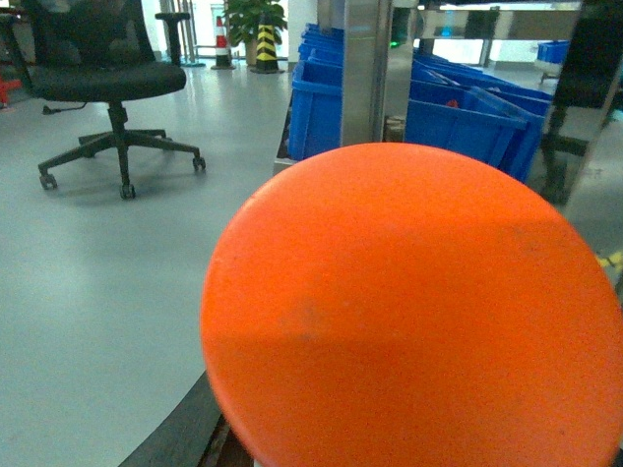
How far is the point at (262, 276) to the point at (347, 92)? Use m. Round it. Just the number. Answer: 0.66
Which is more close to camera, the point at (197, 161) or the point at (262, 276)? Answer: point at (262, 276)
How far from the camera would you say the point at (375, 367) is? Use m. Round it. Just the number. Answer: 0.06
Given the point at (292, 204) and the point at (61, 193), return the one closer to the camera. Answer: point at (292, 204)
